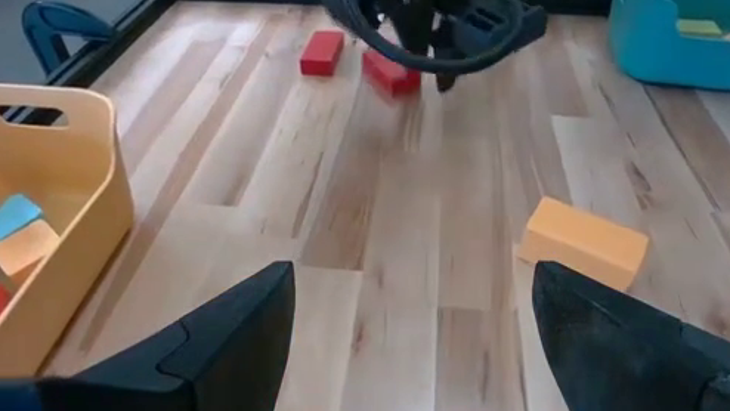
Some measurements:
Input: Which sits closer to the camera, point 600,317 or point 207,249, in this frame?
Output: Point 600,317.
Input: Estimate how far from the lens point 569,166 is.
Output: Approximately 13.5 inches.
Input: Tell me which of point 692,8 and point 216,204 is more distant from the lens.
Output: Point 692,8.
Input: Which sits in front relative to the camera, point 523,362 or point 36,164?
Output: Point 523,362.
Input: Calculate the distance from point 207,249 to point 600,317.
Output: Approximately 10.1 inches.
